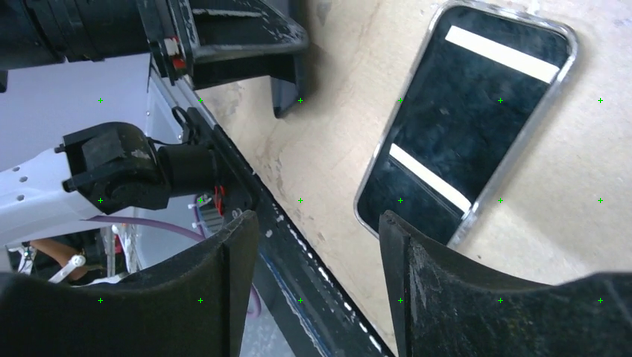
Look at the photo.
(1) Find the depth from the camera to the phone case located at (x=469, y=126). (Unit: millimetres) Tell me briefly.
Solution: I'd estimate 171 mm.
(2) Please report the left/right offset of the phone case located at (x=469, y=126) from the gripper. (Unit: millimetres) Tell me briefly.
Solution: It comes to 80 mm to the right.
